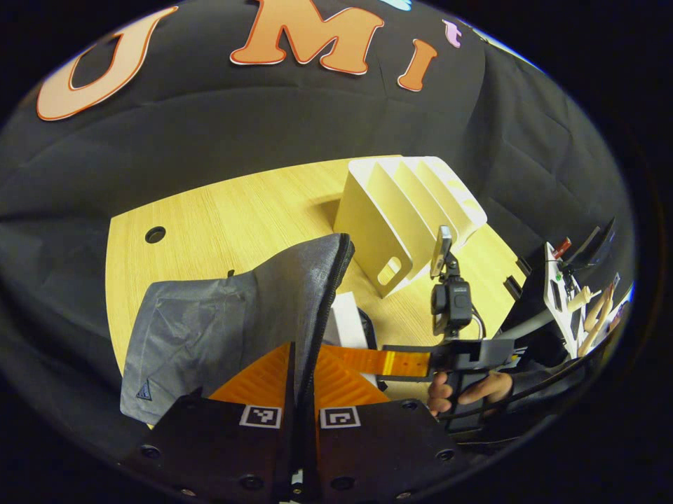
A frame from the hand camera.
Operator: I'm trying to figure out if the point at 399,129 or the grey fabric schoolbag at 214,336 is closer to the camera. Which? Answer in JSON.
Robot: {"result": "grey fabric schoolbag at 214,336"}
